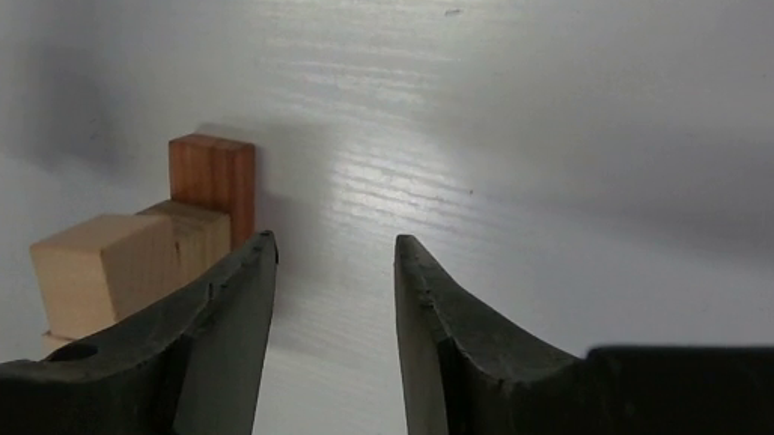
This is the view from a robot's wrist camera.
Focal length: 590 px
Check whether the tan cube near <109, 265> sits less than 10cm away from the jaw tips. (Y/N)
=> Y
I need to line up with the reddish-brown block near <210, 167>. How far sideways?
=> Left: 4.8cm
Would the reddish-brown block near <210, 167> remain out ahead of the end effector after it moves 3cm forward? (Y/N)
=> Y
